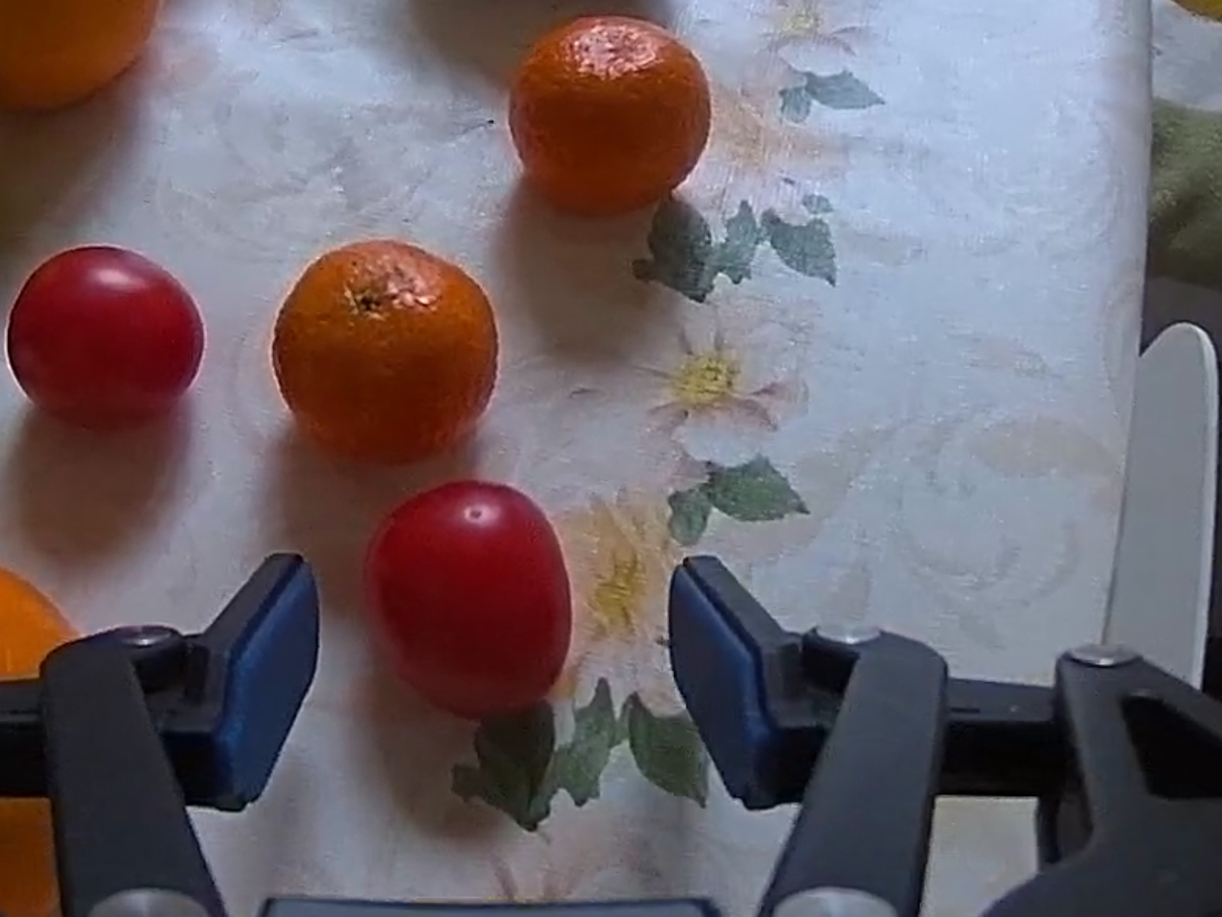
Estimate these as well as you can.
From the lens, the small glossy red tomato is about 0.156 m away.
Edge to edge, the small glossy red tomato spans 0.028 m.
